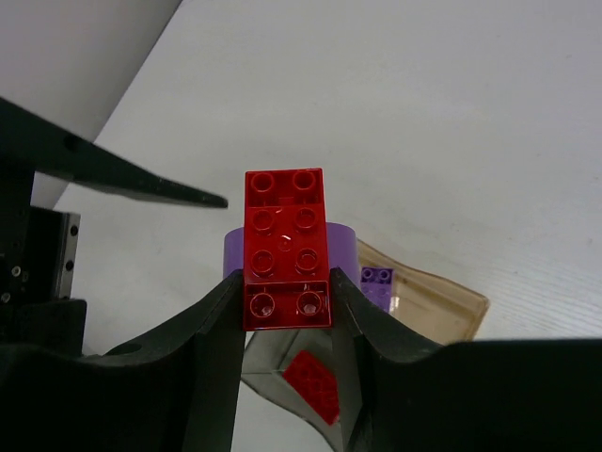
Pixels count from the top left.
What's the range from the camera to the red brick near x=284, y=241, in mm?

136 mm

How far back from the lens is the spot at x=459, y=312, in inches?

13.0 in

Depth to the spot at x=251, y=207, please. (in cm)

14.1 cm

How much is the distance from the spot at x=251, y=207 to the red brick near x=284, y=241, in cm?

1.9 cm

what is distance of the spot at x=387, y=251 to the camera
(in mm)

377 mm

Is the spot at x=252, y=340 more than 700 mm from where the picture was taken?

No

